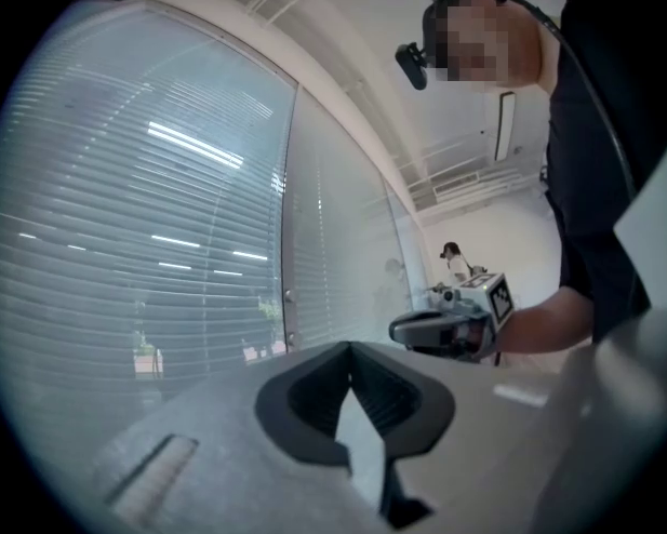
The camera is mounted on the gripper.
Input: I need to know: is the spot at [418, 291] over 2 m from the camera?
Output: No.
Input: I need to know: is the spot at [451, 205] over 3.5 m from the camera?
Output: No.
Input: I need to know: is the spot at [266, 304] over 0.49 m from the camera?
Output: No.
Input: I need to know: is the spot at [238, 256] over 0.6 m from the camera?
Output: No.
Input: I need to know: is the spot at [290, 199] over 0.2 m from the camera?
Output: Yes.
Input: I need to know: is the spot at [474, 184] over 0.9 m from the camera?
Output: Yes.
